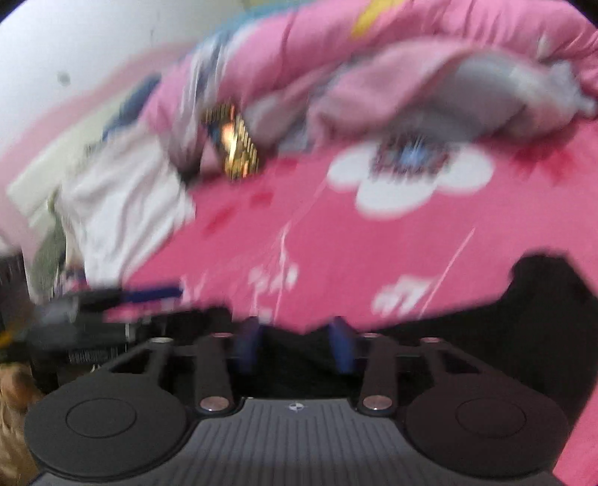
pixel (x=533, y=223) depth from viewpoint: 19.6 cm
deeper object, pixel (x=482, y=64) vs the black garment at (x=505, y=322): Pixel (x=482, y=64)
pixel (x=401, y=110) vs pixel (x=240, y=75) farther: Pixel (x=240, y=75)
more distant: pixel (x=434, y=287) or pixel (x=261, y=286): Pixel (x=261, y=286)
